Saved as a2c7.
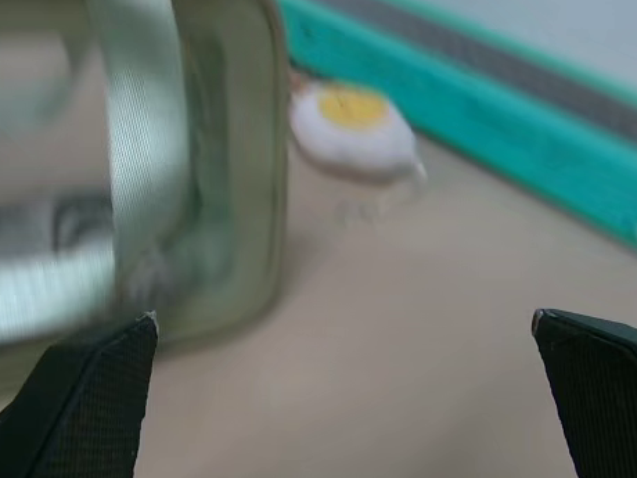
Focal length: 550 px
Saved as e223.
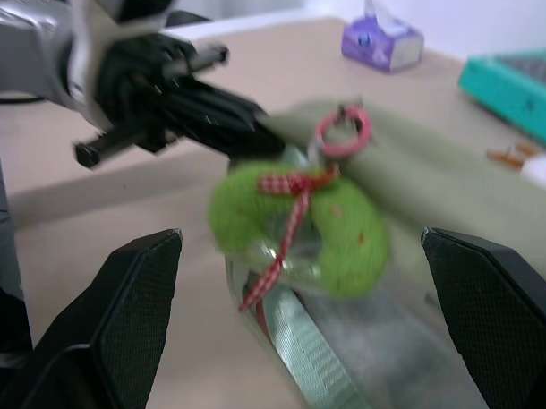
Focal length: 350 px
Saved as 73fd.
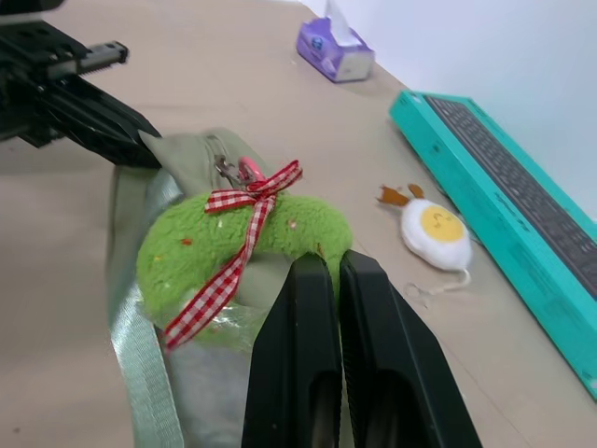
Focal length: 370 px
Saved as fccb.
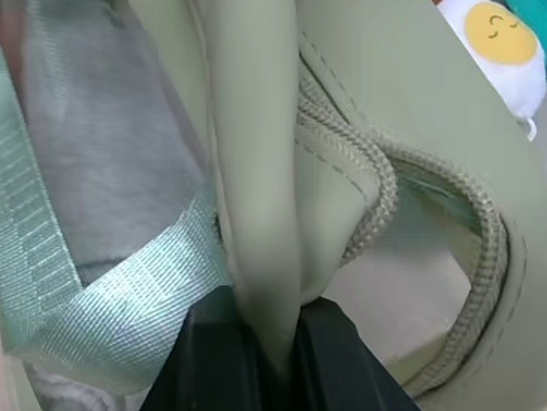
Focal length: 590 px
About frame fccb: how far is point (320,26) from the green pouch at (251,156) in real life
distance from the green pouch at (251,156) to point (320,26) is roughly 43 millimetres
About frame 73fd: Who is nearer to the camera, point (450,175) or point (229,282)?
Measured from the camera, the closer of point (450,175) and point (229,282) is point (229,282).
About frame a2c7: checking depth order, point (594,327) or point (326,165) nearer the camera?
Of the two, point (594,327) and point (326,165), the one nearest the camera is point (594,327).
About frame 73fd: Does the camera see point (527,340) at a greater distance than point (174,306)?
Yes
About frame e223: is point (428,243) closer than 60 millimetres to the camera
No
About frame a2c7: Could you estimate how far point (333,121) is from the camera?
The depth of point (333,121) is 365 millimetres.
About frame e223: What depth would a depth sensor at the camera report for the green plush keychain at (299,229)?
The distance between the lens and the green plush keychain at (299,229) is 132 millimetres.
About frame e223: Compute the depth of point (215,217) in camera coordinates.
Along the camera's viewing axis, point (215,217) is 145 millimetres out.
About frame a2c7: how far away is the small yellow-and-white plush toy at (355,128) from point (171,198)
The actual distance between point (171,198) and the small yellow-and-white plush toy at (355,128) is close to 199 millimetres.
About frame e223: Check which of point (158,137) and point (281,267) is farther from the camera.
When point (158,137) and point (281,267) are compared by camera distance, the farther is point (158,137).
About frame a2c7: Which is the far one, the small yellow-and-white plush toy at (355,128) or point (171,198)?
Of the small yellow-and-white plush toy at (355,128) and point (171,198), the one farther from the camera is the small yellow-and-white plush toy at (355,128).
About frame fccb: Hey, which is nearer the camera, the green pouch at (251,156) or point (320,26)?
In the comparison between the green pouch at (251,156) and point (320,26), the closer to the camera is the green pouch at (251,156).
